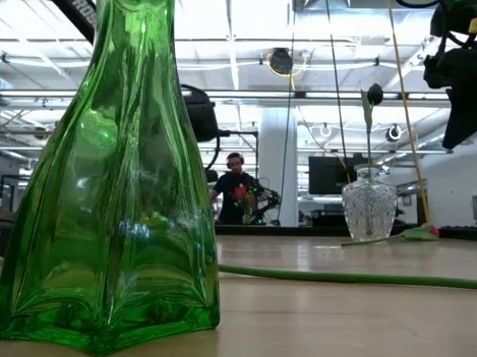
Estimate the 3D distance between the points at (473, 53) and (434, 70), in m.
0.10
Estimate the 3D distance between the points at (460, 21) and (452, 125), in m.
0.14
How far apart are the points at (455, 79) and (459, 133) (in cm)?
9.3
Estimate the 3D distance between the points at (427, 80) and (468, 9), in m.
0.10
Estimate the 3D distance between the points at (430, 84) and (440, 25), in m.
0.08
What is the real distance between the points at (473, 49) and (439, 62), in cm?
8.5
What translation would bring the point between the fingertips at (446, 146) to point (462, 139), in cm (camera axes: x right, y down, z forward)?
1.5, -0.9, -1.0
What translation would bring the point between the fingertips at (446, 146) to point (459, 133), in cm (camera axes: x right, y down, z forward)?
0.6, -1.6, -1.7
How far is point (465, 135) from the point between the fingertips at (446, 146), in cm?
2.6
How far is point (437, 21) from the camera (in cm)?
48.0
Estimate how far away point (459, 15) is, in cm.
45.7
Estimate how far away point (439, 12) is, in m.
0.47
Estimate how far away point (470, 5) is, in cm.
44.6
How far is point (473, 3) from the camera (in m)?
0.45
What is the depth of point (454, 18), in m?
0.46
